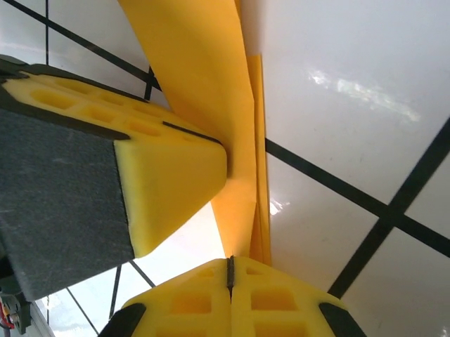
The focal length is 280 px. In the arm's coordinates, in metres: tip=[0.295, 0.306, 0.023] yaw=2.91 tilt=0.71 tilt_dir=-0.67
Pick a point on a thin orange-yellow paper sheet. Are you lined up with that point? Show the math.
Thin orange-yellow paper sheet: at (191, 40)
Going straight down, the gripper lands at: (246, 262)
Error right in the picture ≈ -0.017 m
Error up in the picture ≈ 0.077 m
Picture right, in the arm's axes = (cos(yaw), sin(yaw)) = (cos(2.91), sin(2.91)) = (-0.973, 0.230)
Picture up, in the arm's axes = (-sin(yaw), cos(yaw)) = (-0.230, -0.973)
Move = error right × picture right + error up × picture up = -0.017 × (-0.973, 0.230) + 0.077 × (-0.230, -0.973) = (-0.001, -0.079) m
Goal = tip + move = (0.295, 0.306) + (-0.001, -0.079) = (0.294, 0.227) m
Distance to move = √((-0.001)² + (-0.079)²) = 0.079 m
Lined up (within 0.02 m)? 0.079 ≥ 0.02, so no
